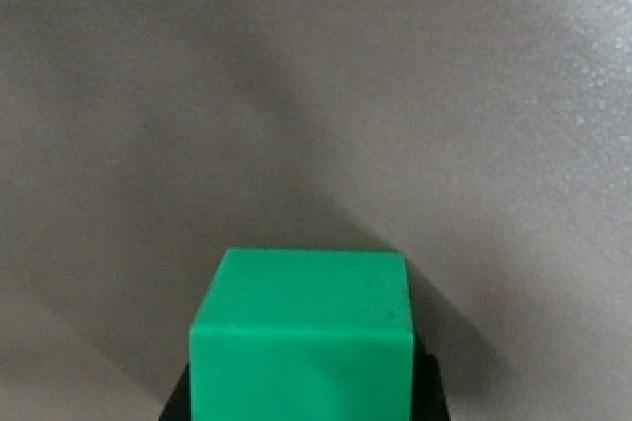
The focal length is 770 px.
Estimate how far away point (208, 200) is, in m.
0.144
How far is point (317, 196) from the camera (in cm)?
14.2
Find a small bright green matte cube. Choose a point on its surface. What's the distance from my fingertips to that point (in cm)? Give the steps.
Where the fingertips would meet: at (311, 398), depth ≈ 16.4 cm
Small bright green matte cube: at (302, 342), depth ≈ 11.9 cm
Ahead = object depth - fingertip depth = 11.9 - 16.4 = -4.5 cm
Right of the fingertips ≈ 0.2 cm
Down from the fingertips ≈ -2.5 cm
Total distance = √(ahead² + right² + down²) = √((-4.5)² + 0.2² + (-2.5)²) = 5.2 cm
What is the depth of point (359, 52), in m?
0.136
